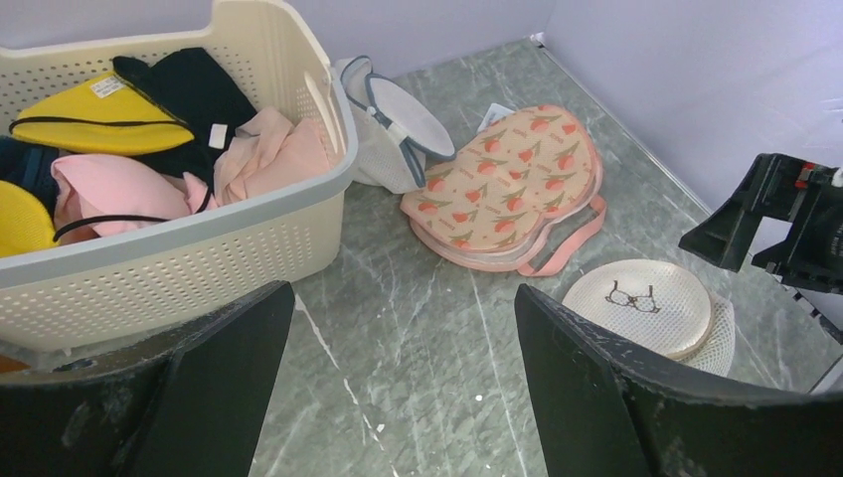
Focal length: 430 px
Is a leftward sweep from the image centre the one that risks meeting the cream basket at pixel (x=97, y=290)? Return JSON.
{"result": "yes"}
Which side edge of the image, right or left, would the lid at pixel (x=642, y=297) reach if pushed sideways along the longest route out? Return JSON.
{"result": "left"}
On a centred gripper, which side is a bumper pad against the lid least needed, left or right? Return JSON.
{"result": "left"}
